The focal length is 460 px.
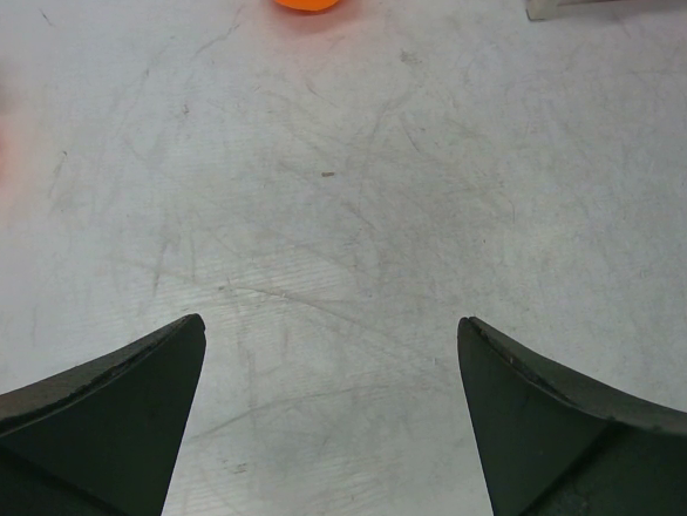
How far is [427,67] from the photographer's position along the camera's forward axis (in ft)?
1.322

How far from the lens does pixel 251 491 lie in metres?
0.321

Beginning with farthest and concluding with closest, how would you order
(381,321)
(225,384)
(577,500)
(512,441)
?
1. (381,321)
2. (225,384)
3. (512,441)
4. (577,500)

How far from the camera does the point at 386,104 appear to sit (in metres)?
0.391

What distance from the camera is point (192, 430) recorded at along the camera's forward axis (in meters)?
0.325

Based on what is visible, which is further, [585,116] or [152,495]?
[585,116]

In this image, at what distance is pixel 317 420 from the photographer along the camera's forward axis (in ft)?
1.102

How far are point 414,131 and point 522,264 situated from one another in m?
0.142

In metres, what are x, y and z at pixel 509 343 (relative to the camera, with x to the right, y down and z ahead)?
(0.042, 0.022, 0.116)

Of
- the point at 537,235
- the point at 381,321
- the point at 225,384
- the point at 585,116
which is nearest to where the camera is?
the point at 225,384

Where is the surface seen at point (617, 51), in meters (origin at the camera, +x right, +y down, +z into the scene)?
(0.256, -0.194, 0.430)

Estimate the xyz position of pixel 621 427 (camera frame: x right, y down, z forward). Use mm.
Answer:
(38, 23, 62)

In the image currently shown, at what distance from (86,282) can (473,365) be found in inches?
12.00

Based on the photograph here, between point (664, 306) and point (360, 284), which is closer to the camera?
point (360, 284)

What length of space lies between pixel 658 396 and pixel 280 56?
420 mm

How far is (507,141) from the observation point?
398 mm

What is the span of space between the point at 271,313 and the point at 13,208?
205 millimetres

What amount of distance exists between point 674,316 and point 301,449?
0.330 metres

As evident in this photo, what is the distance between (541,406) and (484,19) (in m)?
0.424

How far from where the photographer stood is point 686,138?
42.1 cm

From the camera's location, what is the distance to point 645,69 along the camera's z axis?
0.430 m

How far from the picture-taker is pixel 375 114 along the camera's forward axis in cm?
38.9

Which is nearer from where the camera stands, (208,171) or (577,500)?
(577,500)
